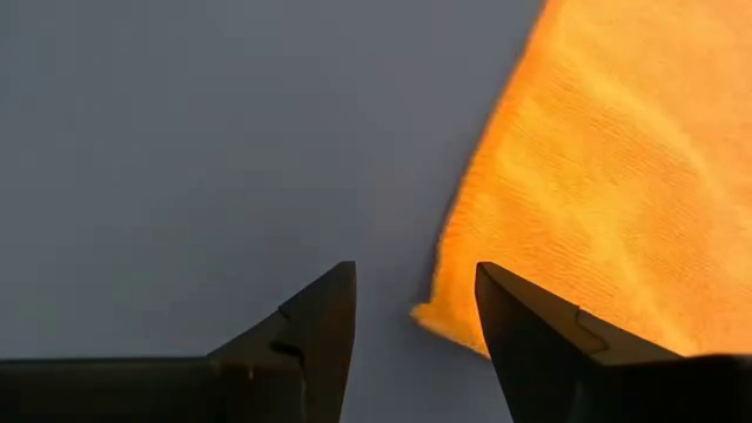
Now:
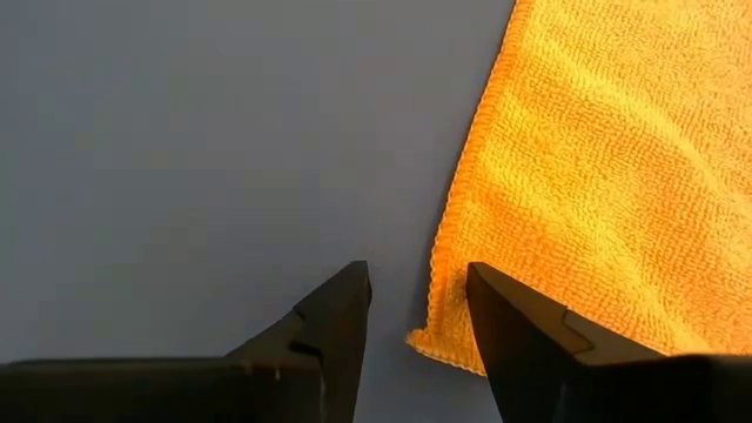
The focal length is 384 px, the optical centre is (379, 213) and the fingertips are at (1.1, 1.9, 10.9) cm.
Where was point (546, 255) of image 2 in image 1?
[548, 249]
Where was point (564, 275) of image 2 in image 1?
[563, 268]
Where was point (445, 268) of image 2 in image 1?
[453, 252]
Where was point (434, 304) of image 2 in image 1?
[439, 282]
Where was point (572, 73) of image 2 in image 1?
[591, 80]
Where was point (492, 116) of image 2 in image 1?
[510, 116]
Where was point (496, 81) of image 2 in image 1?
[516, 83]
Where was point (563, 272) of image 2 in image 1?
[562, 265]
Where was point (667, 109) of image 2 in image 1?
[682, 120]
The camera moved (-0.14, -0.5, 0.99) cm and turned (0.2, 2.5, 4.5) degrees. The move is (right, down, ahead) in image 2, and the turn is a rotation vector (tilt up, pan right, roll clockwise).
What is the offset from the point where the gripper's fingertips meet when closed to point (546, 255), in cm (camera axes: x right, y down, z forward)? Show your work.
In image 1: (548, 249)
Lens distortion: small
Without the rotation = (548, 249) rotated by (-0.2, -2.5, -4.5) degrees = (531, 237)
Disparity in y = 237 − 255 = -18 px
Pixels from centre = 237 − 213 = 24 px
Depth = (focal length × move down − pixels from centre × move ahead) ÷ disparity = (384 × (-0.5) − 24 × 0.99) ÷ (-18) = (-192 − 23.76) ÷ (-18) = -215.76 ÷ (-18) = 12.0 cm
Right of the camera = (x − centre x) × depth ÷ focal length = (546 − 379) × 12.0 ÷ 384 = 5.2 cm
Down from the camera = (y − centre y) × depth ÷ focal length = (255 − 213) × 12.0 ÷ 384 = 1.3 cm
From the fingertips = (right, down, depth) − fingertips = (5.2, 1.3, 12.0) − (1.1, 1.9, 10.9) = (4.1, -0.6, 1.1) cm
Between the fingers? maybe
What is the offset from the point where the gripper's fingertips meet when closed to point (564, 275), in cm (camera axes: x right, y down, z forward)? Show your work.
In image 1: (563, 268)
Lens distortion: small
Without the rotation = (563, 268) rotated by (-0.2, -2.5, -4.5) degrees = (547, 255)
Disparity in y = 255 − 275 = -20 px
Pixels from centre = 255 − 213 = 42 px
Depth = (focal length × move down − pixels from centre × move ahead) ÷ disparity = (384 × (-0.5) − 42 × 0.99) ÷ (-20) = (-192 − 41.58) ÷ (-20) = -233.58 ÷ (-20) = 11.7 cm
Right of the camera = (x − centre x) × depth ÷ focal length = (564 − 379) × 11.7 ÷ 384 = 5.6 cm
Down from the camera = (y − centre y) × depth ÷ focal length = (275 − 213) × 11.7 ÷ 384 = 1.9 cm
From the fingertips = (right, down, depth) − fingertips = (5.6, 1.9, 11.7) − (1.1, 1.9, 10.9) = (4.5, 0.0, 0.8) cm
Between the fingers? maybe
